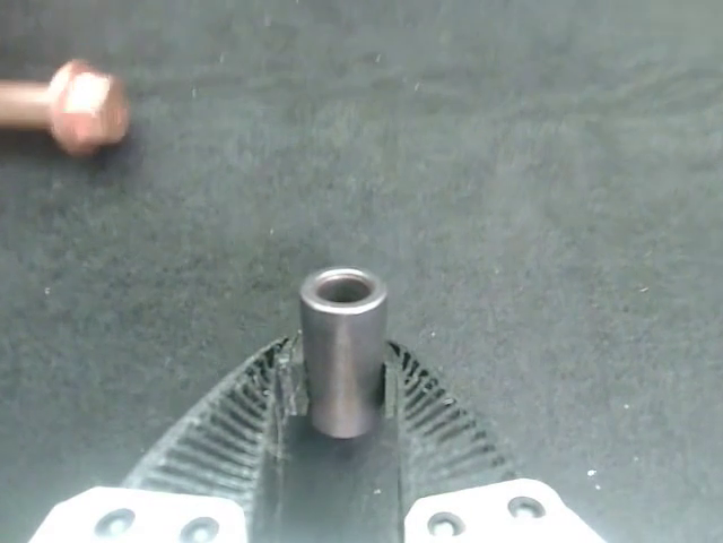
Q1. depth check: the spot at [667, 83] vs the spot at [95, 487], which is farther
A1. the spot at [667, 83]

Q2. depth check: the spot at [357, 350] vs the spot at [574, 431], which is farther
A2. the spot at [574, 431]

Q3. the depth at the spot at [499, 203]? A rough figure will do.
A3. 15 cm

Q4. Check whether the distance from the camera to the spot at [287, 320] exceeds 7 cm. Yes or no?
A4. yes

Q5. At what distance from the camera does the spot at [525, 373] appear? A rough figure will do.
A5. 14 cm

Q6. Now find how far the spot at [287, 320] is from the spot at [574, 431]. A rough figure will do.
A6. 8 cm

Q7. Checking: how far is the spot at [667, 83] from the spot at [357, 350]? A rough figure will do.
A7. 13 cm

